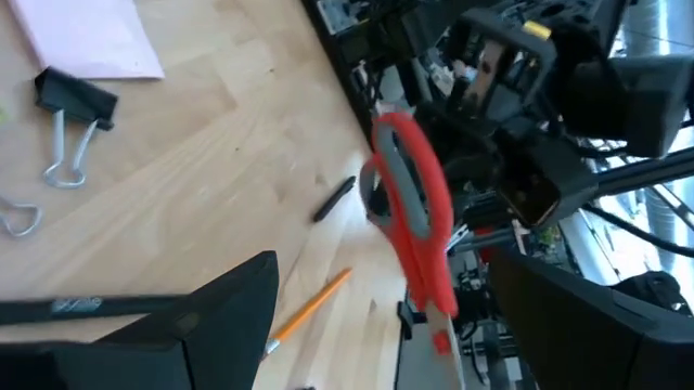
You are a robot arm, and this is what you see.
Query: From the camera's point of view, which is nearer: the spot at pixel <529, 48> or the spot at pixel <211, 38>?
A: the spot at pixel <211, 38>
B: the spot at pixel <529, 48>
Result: B: the spot at pixel <529, 48>
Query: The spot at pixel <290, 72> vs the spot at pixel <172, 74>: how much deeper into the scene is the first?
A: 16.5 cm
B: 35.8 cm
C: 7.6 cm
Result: A: 16.5 cm
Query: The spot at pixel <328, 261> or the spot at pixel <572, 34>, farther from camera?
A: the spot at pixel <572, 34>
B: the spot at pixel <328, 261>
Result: B: the spot at pixel <328, 261>
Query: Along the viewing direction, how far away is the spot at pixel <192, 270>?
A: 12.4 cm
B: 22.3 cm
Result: B: 22.3 cm
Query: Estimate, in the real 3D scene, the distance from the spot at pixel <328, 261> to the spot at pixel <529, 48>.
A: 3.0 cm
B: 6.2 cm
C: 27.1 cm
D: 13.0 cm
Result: C: 27.1 cm
